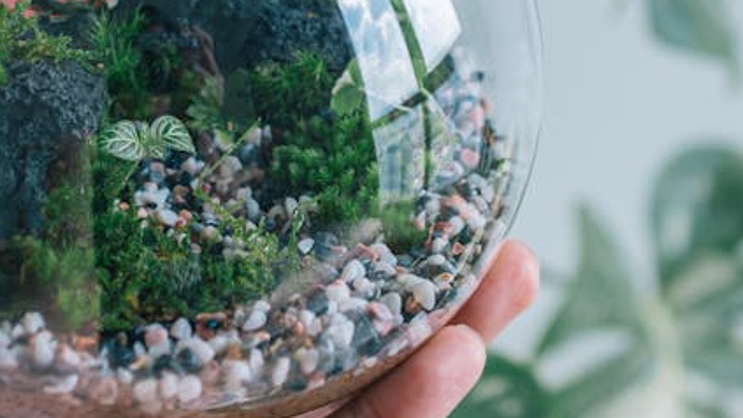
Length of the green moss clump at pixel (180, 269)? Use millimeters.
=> 34 millimeters
